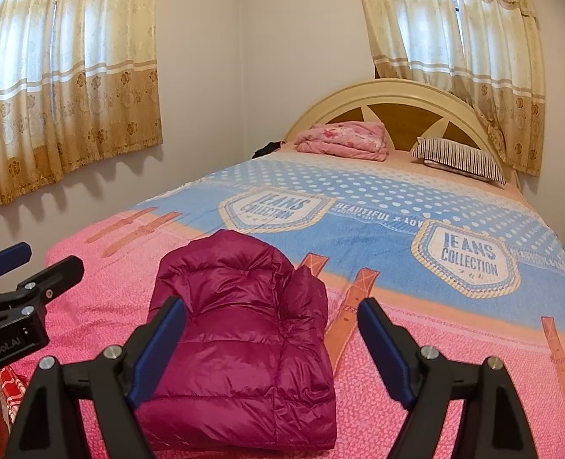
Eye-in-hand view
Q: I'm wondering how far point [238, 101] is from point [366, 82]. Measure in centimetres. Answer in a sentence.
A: I'd say 116 cm.
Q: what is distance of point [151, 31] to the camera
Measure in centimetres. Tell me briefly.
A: Looks like 111 cm.
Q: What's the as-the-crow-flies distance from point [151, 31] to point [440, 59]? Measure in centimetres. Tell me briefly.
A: Estimated: 187 cm.
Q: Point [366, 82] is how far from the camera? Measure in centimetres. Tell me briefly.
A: Approximately 152 cm.
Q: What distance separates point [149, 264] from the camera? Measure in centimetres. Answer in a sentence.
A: The camera is 48 cm from point [149, 264].
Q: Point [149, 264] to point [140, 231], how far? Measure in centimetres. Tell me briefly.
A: Best guess: 17 cm.
